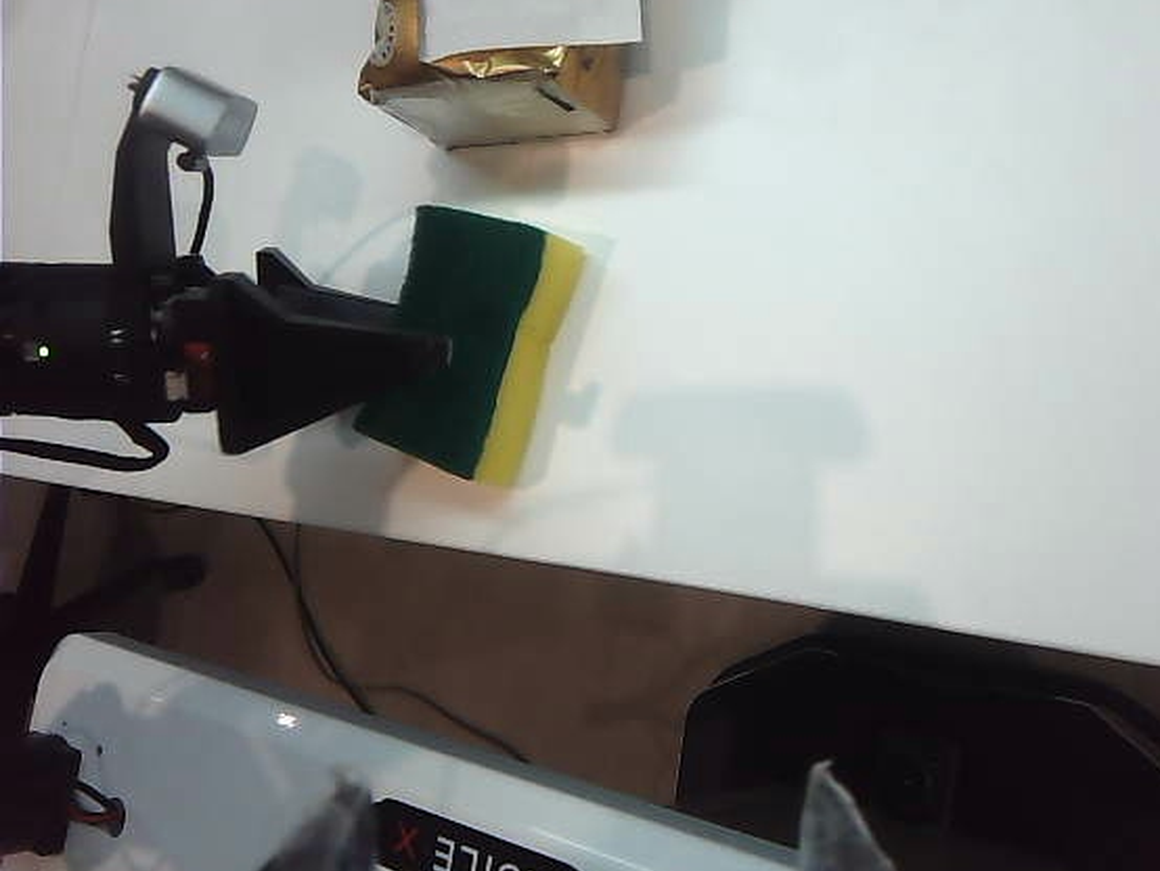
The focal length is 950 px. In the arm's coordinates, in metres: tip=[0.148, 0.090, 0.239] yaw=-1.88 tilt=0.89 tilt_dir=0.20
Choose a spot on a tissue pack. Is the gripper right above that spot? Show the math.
Tissue pack: pixel (503, 24)
Spot straight below the gripper: (1048, 676)
Error right in the image ≈ -0.167 m
Error up in the image ≈ 0.227 m
Image right, in the arm's axes = (cos(yaw), sin(yaw)) = (cos(-1.88), sin(-1.88)) = (-0.304, -0.953)
Image up, in the arm's axes = (-sin(yaw), cos(yaw)) = (0.953, -0.304)
Move = error right * image right + error up * image up = -0.167 * (-0.304, -0.953) + 0.227 * (0.953, -0.304) = (0.267, 0.090) m
Target = tip + move = (0.148, 0.090) + (0.267, 0.090) = (0.415, 0.180) m
Length of the move = sqrt(0.267^2 + 0.090^2) = 0.282 m
Lined up (within 0.02 m)? 0.282 >= 0.02, so no
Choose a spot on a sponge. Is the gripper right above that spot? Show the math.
Sponge: pixel (482, 346)
Spot straight below the gripper: (1048, 676)
Error right in the image ≈ -0.199 m
Error up in the image ≈ 0.116 m
Image right, in the arm's axes = (cos(yaw), sin(yaw)) = (cos(-1.88), sin(-1.88)) = (-0.304, -0.953)
Image up, in the arm's axes = (-sin(yaw), cos(yaw)) = (0.953, -0.304)
Move = error right * image right + error up * image up = -0.199 * (-0.304, -0.953) + 0.116 * (0.953, -0.304) = (0.171, 0.154) m
Target = tip + move = (0.148, 0.090) + (0.171, 0.154) = (0.319, 0.244) m
Length of the move = sqrt(0.171^2 + 0.154^2) = 0.230 m
Lined up (within 0.02 m)? 0.230 >= 0.02, so no
